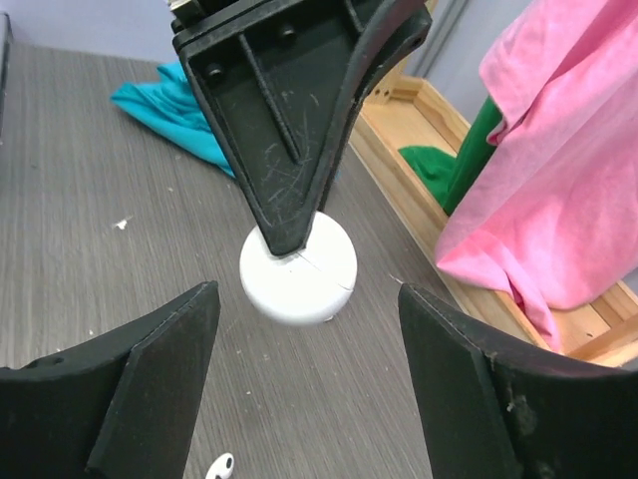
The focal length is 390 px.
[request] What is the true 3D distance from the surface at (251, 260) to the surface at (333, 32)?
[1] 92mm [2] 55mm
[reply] 1
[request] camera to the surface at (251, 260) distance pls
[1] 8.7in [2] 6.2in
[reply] 2
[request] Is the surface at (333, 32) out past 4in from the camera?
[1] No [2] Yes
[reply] 2
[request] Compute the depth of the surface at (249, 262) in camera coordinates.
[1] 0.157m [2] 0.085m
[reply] 1
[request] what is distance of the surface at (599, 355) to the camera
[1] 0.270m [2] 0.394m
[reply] 2
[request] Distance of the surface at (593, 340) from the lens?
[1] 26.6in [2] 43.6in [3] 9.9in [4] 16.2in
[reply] 4
